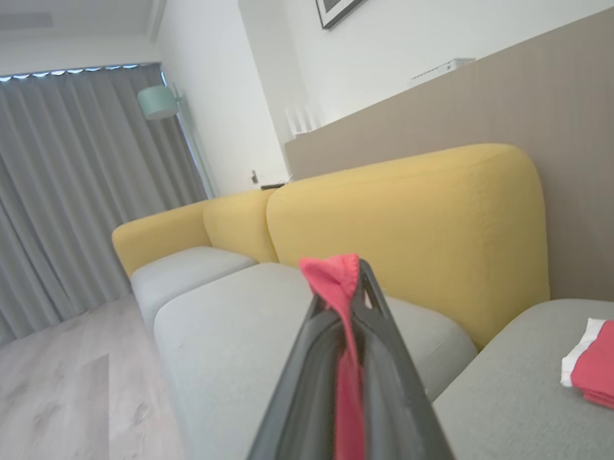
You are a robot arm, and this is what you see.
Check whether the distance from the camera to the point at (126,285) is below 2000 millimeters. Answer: no
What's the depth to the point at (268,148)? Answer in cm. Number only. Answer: 191.1
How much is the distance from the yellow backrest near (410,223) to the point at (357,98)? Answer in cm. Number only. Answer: 99.5
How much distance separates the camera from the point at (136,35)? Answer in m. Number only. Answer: 3.050
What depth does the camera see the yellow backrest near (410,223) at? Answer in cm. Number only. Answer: 75.5
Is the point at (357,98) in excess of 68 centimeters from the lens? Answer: yes
